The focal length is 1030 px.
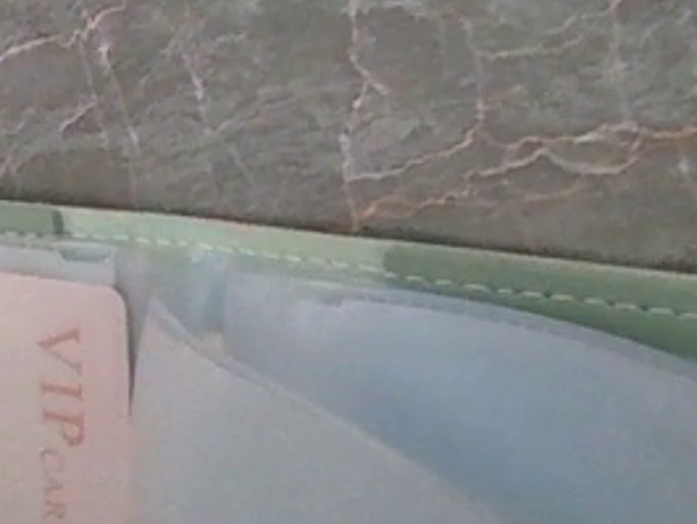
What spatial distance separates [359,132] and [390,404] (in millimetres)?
29

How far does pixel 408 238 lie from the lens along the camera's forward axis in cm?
11.2

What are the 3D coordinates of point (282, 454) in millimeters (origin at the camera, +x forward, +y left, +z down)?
(111, 7, 21)

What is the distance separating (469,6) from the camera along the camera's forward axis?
10.5cm

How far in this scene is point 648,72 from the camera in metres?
0.099

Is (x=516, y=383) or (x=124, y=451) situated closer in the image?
(x=516, y=383)

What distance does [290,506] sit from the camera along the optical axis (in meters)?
0.112

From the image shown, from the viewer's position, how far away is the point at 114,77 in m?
0.125

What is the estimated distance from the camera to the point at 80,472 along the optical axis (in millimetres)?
128

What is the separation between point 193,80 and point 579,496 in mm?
63

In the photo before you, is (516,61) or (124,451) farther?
(124,451)

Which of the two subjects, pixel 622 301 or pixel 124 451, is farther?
pixel 124 451

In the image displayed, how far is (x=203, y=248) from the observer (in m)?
0.119

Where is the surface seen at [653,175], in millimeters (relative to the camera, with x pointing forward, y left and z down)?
(100, -29, -8)

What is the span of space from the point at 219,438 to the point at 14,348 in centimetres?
3.3

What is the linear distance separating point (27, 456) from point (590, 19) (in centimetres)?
8.7

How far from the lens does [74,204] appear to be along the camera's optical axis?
0.429 ft

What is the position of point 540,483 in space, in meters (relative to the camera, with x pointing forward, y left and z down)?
(0.102, -0.019, 0.022)

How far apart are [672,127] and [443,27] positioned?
0.025 m

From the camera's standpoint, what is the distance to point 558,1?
0.333 feet
